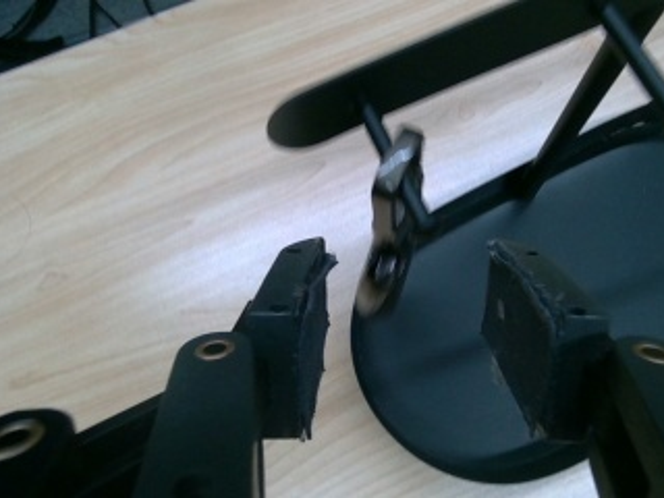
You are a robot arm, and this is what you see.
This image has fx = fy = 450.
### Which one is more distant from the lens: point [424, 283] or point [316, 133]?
Point [424, 283]

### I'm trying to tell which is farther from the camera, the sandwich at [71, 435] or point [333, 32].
Not in the image

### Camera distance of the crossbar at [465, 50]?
Approximately 115 millimetres

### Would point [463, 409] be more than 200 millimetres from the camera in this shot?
Yep

